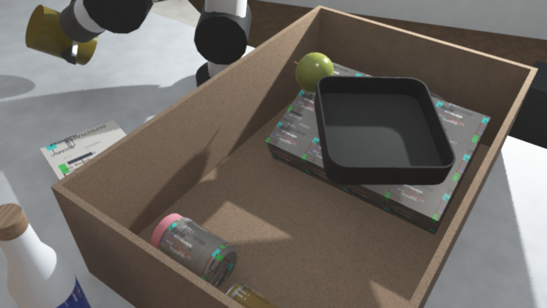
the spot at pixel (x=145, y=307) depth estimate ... 567 millimetres
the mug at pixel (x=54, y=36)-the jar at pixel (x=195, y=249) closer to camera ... The jar
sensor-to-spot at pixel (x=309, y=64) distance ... 740 millimetres
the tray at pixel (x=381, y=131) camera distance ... 683 millimetres
